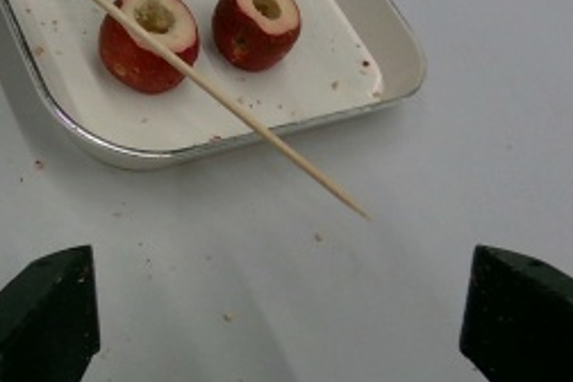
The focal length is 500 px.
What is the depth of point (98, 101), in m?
0.154
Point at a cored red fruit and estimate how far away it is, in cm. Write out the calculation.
Pixel: (258, 12)
Edges: (219, 0), (290, 48)
Apparent span = √((290 − 219)² + (48 − 0)²) = 86 px
Physical span ≈ 2.9 cm
Depth = focal length × physical span ÷ apparent span = 500 × 2.9 ÷ 86 = 16.9 cm
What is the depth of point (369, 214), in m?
0.179
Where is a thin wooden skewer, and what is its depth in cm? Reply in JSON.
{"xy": [160, 51], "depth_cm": 14.3}
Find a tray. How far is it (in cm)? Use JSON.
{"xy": [351, 69], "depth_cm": 20.4}
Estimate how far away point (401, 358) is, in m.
0.159
